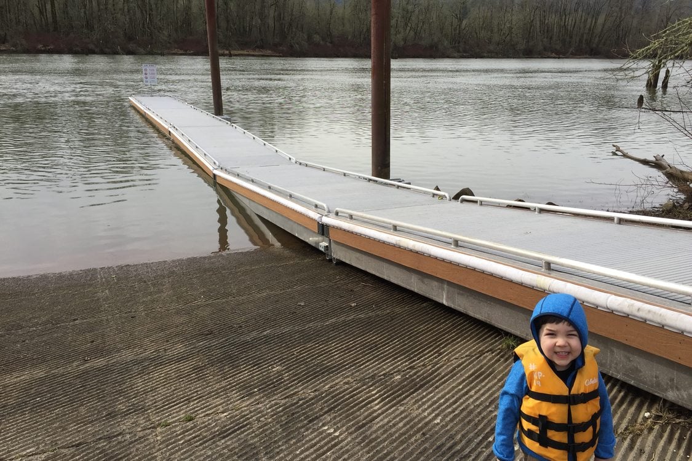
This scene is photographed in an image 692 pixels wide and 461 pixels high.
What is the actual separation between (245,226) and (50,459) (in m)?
6.12

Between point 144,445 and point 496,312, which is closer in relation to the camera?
point 144,445

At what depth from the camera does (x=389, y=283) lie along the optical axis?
5535 millimetres

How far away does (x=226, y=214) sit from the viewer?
9.62 meters

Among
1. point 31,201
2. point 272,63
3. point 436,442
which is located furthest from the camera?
point 272,63

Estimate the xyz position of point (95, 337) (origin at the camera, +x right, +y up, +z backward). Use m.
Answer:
(-2.00, -0.85, -4.50)

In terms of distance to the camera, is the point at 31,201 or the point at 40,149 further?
the point at 40,149

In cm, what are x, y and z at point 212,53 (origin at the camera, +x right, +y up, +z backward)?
(-448, 593, -1889)

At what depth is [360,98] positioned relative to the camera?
1147 inches

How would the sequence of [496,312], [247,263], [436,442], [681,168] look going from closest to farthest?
[436,442] → [496,312] → [247,263] → [681,168]

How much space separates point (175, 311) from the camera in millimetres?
5035

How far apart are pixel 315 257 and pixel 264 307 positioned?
5.36 ft

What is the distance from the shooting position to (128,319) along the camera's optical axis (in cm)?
487

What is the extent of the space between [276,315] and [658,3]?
9.06 metres

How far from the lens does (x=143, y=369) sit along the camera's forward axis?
3963mm

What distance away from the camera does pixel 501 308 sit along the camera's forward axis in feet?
13.6

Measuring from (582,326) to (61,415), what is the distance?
9.97 feet

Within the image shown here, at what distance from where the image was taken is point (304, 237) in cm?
707

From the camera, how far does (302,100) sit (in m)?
28.0

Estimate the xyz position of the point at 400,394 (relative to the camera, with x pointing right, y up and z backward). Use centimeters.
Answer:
(35, -105, -359)

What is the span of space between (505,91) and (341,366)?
3237cm

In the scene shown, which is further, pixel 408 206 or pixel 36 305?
pixel 408 206

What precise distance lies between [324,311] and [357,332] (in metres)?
0.51
